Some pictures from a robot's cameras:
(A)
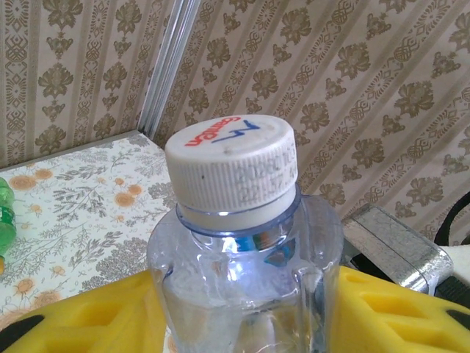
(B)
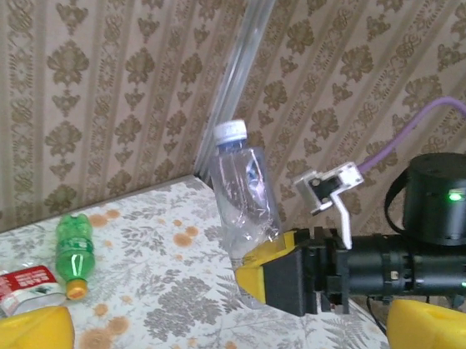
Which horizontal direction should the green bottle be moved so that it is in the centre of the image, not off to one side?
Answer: Right
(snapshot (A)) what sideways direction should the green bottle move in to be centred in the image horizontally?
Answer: Right
